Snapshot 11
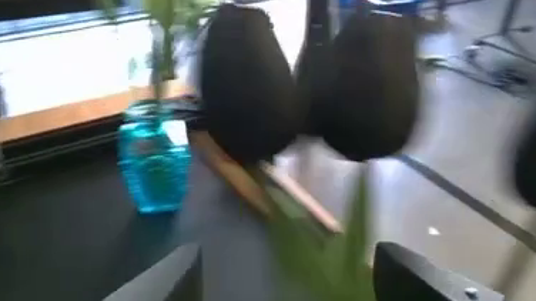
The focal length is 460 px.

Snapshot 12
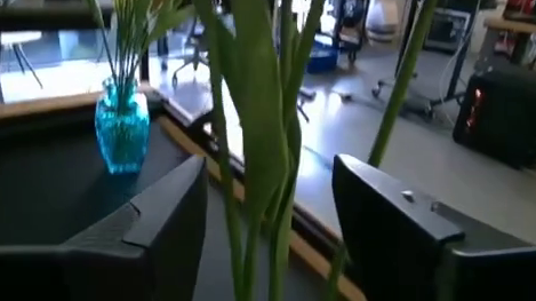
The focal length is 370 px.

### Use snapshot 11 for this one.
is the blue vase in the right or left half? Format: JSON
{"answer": "left"}

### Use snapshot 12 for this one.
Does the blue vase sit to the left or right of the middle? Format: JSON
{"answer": "left"}

